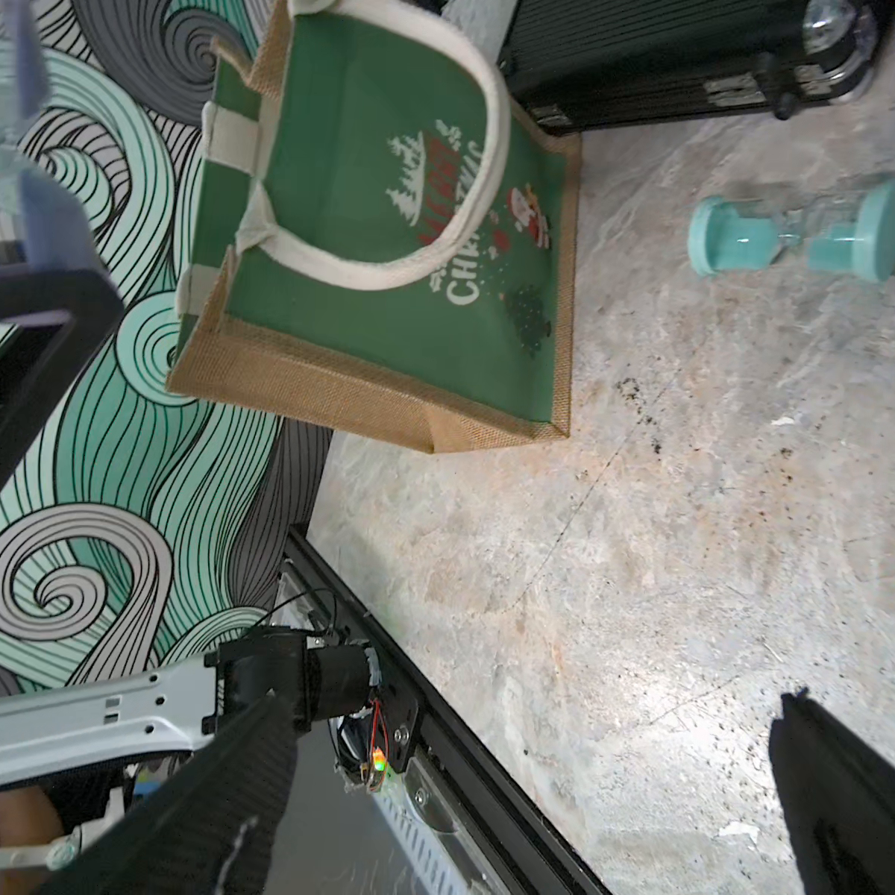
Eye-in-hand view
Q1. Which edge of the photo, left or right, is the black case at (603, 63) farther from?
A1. left

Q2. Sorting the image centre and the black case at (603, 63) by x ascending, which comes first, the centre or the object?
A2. the centre

